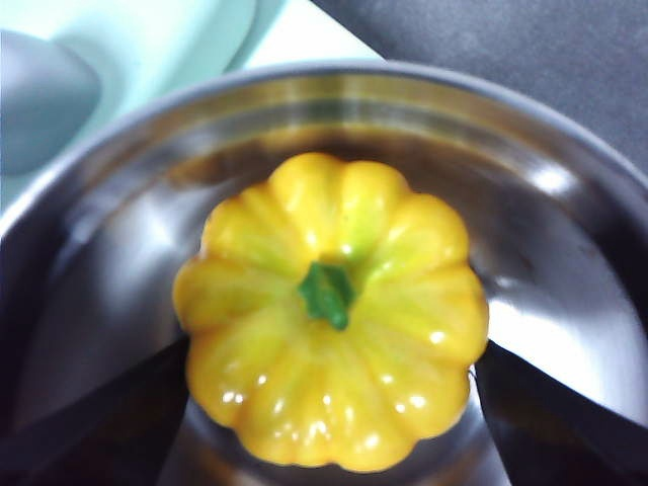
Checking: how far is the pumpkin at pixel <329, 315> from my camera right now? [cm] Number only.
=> 9.1
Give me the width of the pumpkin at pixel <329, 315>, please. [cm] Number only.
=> 6.7
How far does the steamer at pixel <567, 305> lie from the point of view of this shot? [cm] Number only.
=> 14.8
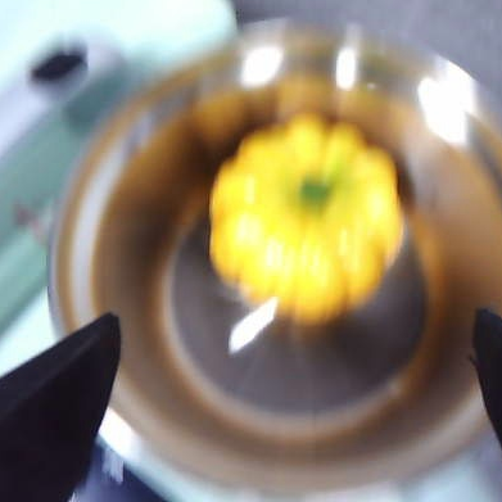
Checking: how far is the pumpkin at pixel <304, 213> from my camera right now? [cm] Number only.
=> 22.0
